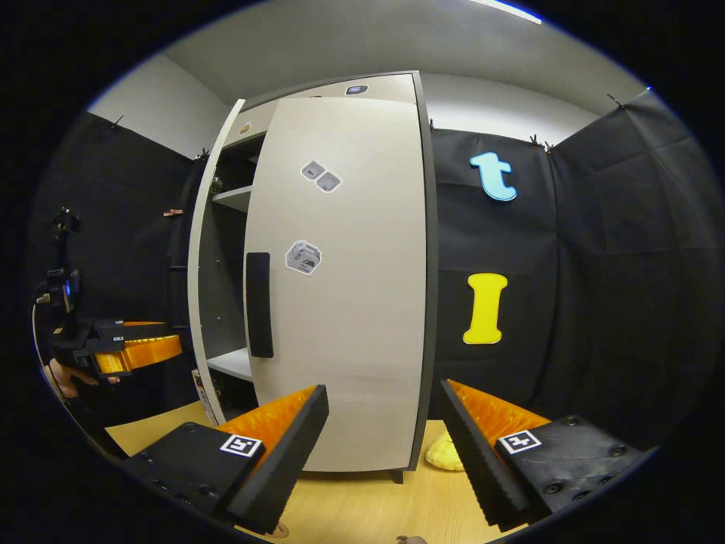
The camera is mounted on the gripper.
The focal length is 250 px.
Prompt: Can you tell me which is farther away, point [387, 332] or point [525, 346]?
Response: point [525, 346]

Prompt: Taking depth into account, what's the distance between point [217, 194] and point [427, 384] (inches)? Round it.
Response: 25 inches

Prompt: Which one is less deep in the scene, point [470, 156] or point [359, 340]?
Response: point [359, 340]

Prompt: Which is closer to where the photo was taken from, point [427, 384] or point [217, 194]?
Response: point [427, 384]

